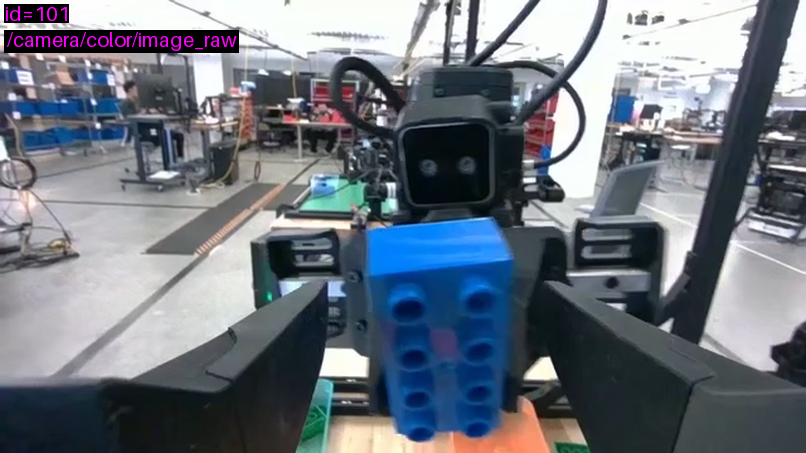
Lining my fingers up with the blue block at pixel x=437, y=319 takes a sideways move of 0.2 centimeters to the left.
